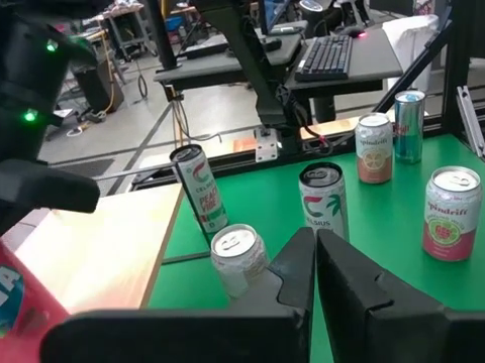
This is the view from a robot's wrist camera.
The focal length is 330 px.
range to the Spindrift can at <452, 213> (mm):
397
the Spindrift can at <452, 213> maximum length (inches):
5.2
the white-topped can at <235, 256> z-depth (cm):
36.6
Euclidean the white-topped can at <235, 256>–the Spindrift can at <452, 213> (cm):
26.4
